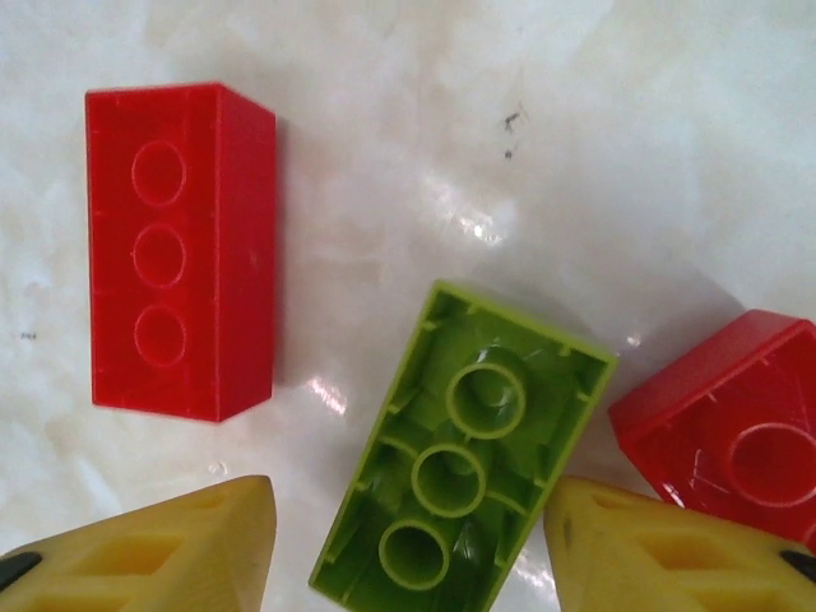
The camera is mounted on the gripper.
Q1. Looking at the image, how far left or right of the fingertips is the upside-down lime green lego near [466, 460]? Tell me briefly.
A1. 1.0 centimeters to the right, roughly.

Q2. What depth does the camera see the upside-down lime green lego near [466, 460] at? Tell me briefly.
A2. Roughly 9.1 centimeters.

